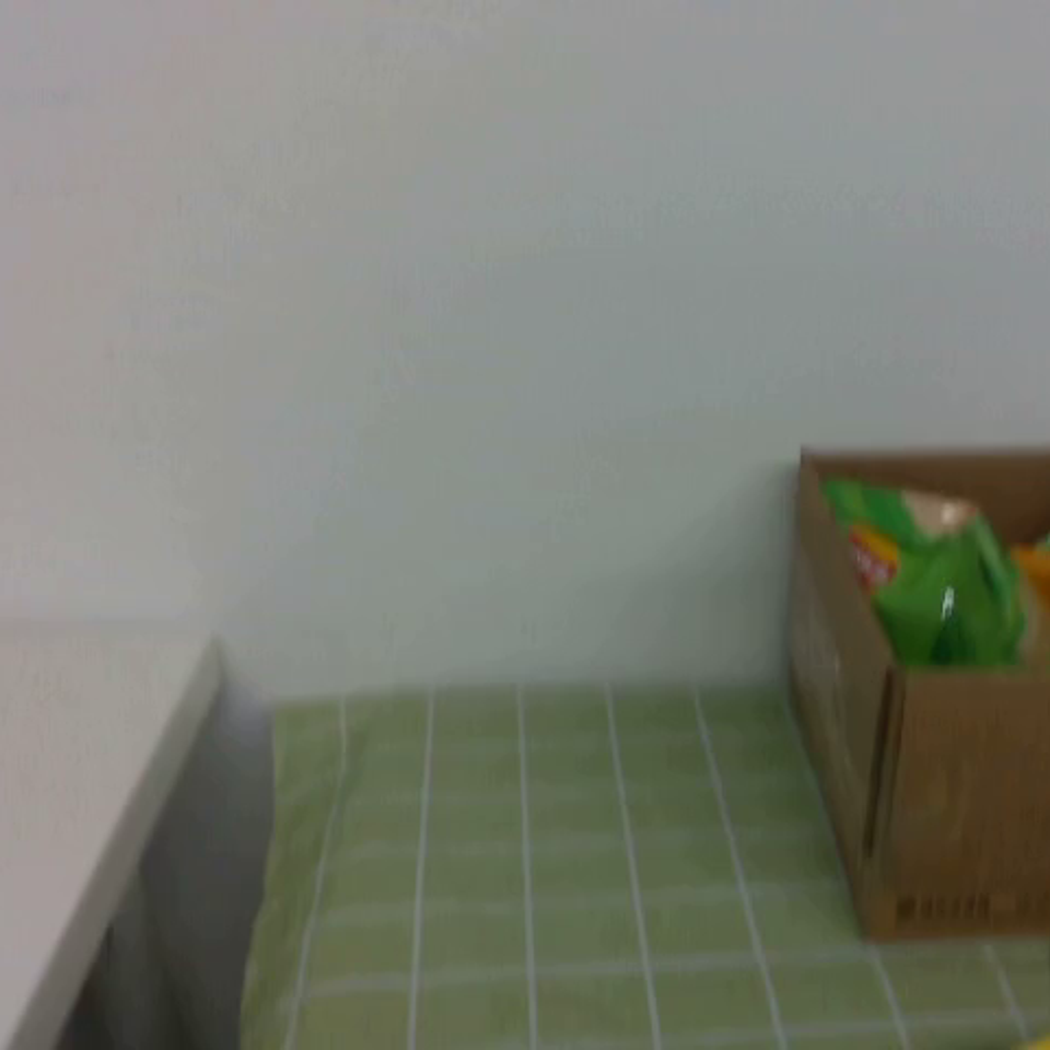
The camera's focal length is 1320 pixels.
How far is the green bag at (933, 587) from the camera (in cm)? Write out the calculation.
Actual span ≈ 5.6 cm
Edges: (883, 624), (996, 542)
Span in the image = √((996 − 883)² + (624 − 542)²) = 140 px
Depth = focal length × actual span / span in the image = 1320 × 5.6 / 140 = 52.8 cm
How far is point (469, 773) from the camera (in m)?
0.679
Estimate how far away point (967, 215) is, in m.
0.642
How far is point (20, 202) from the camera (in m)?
0.618
